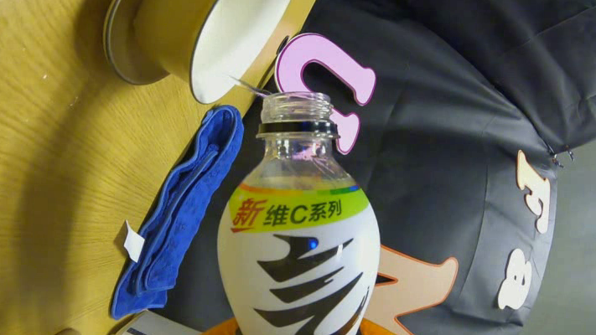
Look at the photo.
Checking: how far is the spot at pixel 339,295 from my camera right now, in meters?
I'd estimate 0.084 m.
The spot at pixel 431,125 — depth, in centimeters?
It's 87.0 cm away.
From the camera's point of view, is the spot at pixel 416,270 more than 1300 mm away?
no
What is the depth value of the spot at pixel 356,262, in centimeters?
It's 8.8 cm away.
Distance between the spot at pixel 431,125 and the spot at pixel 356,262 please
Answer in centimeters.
Straight line: 92.9 cm.
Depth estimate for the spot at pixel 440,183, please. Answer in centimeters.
Close to 81.4 cm.
